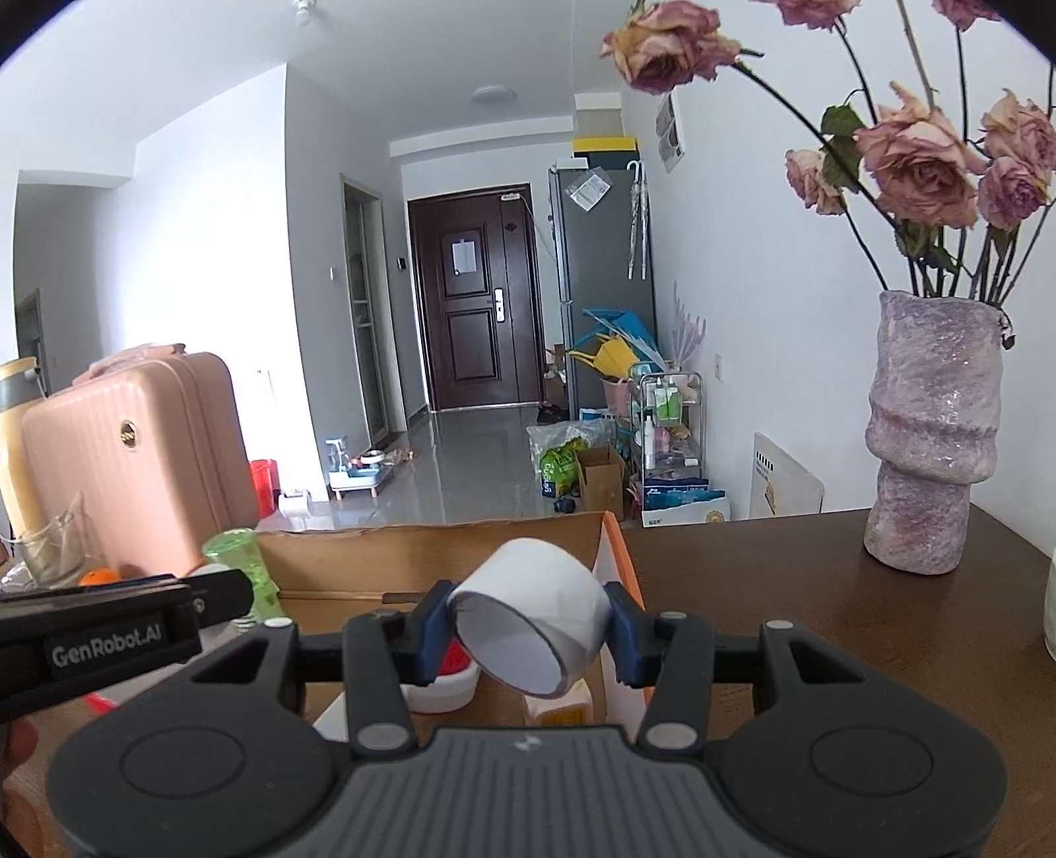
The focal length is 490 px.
how far apart the counter at (x=792, y=594) and the mauve textured vase at (x=931, y=436)
(Unit: mm) I'd say 174 mm.
how far is it the white tape roll at (x=535, y=614) to the yellowish pack at (x=561, y=710)
(Unit: mm) It's about 142 mm.
the white tape roll at (x=535, y=614), width
(Unit: mm) Something like 38 mm.
Which lies at the greater depth: the counter at (x=792, y=594) or the white tape roll at (x=535, y=614)? My answer is the counter.
quick check: the mauve textured vase at (x=931, y=436) or the yellowish pack at (x=561, y=710) closer to cam? That would be the yellowish pack.
